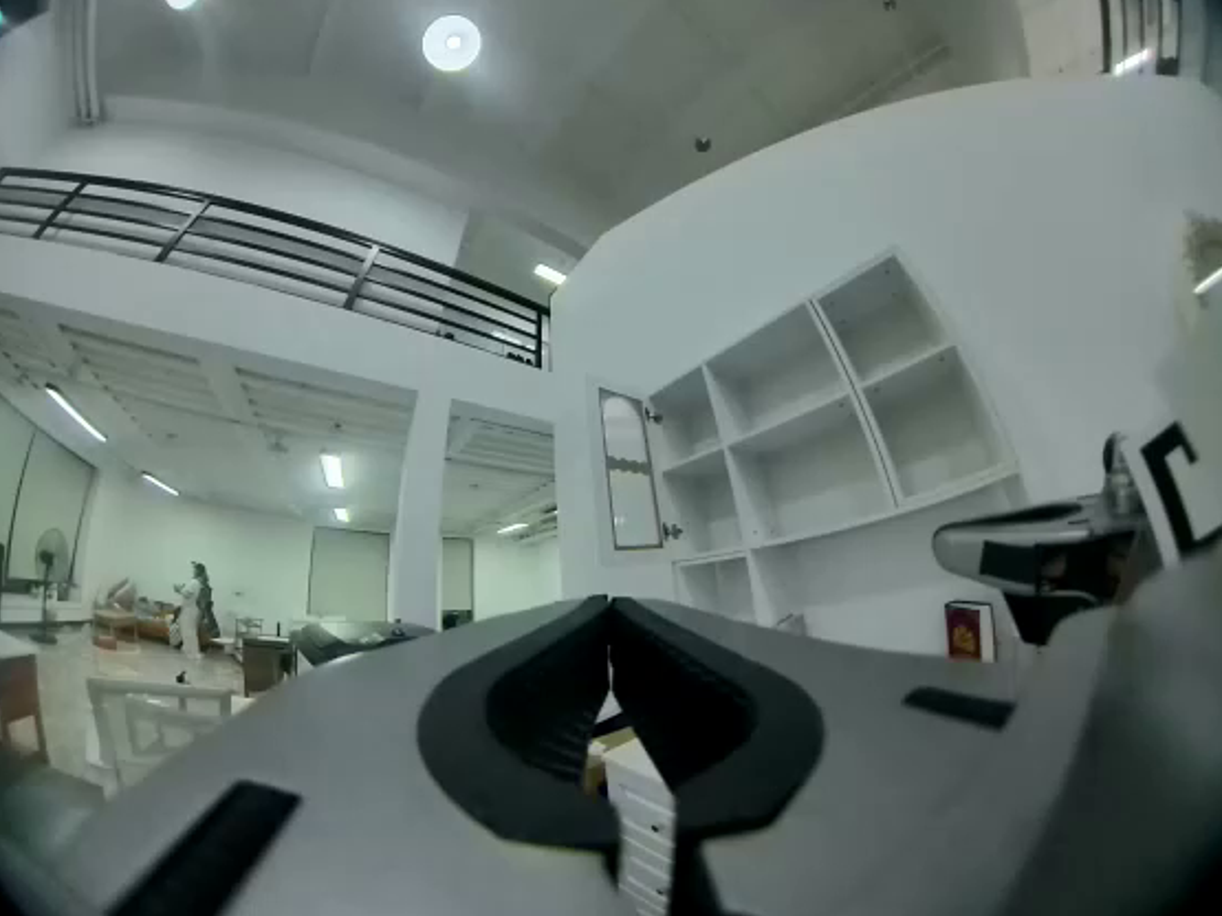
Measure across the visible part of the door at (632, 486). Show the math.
Real size ~ 54.9 cm
Endpoints: (625, 397), (638, 549)
Size in the image = sqrt((638 - 625)**2 + (549 - 397)**2) = 153 px
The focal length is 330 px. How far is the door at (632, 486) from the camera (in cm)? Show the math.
Distance from the camera = focal length * real size / size in the image = 330 * 54.9 / 153 = 118.4 cm
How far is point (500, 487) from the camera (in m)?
4.58
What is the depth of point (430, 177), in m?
2.83
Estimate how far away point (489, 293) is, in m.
2.86
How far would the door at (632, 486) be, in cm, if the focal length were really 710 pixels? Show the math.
Distance from the camera = focal length * real size / size in the image = 710 * 54.9 / 153 = 254.8 cm
